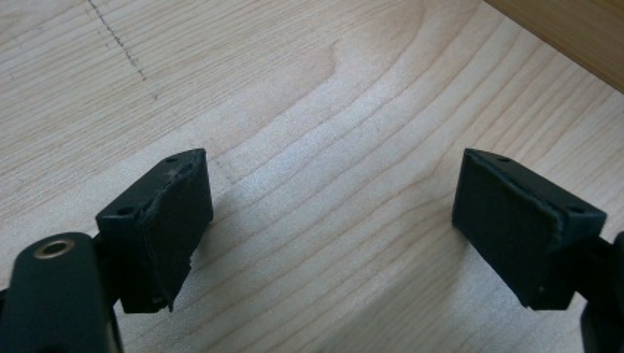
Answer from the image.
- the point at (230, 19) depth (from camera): 14 cm.
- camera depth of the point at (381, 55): 13 cm.
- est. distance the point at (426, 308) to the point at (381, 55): 10 cm.
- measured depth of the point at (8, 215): 10 cm.
